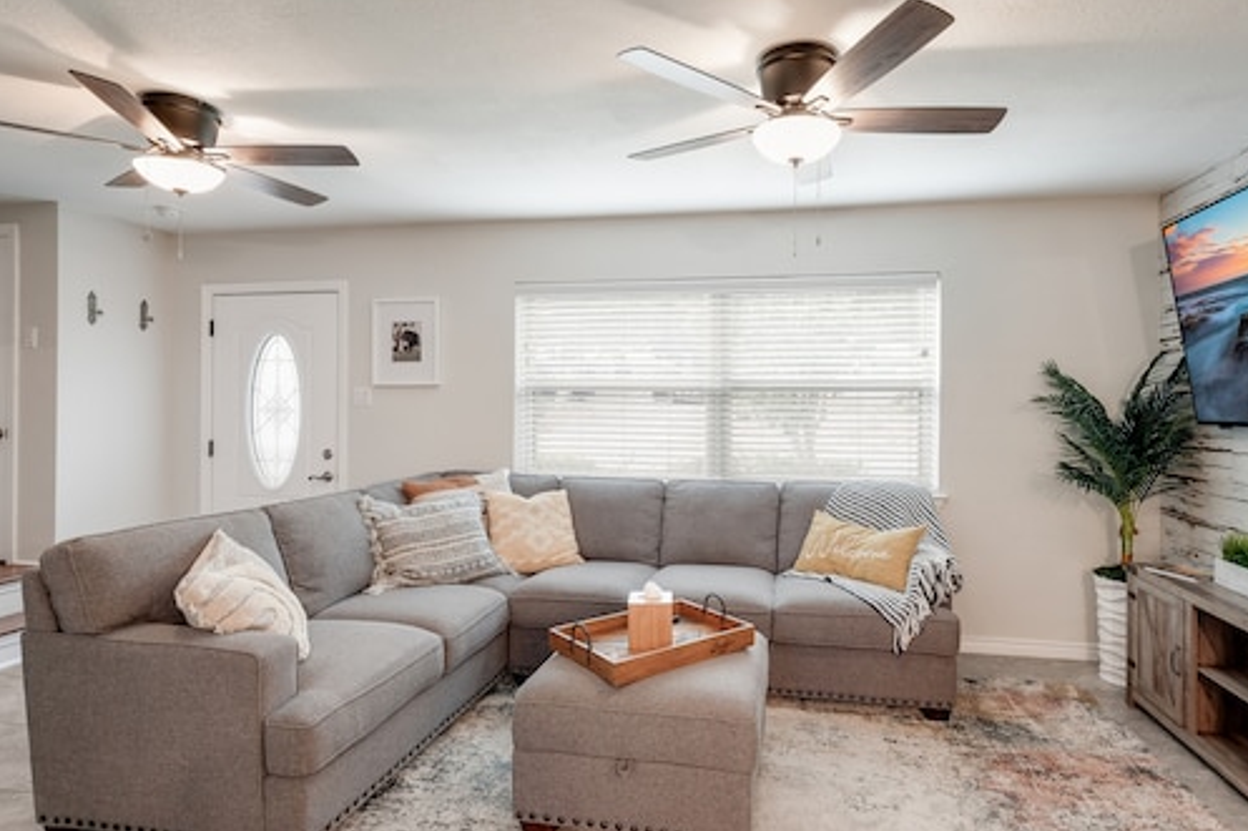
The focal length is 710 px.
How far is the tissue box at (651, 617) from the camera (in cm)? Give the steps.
Endpoints: (649, 581), (652, 651)
Physical size ≈ 23.3 cm
Size in pixels = √((652 − 649)² + (651 − 581)²) = 70 px
Distance = focal length × physical size / size in pixels = 710 × 23.3 / 70 = 236.3 cm
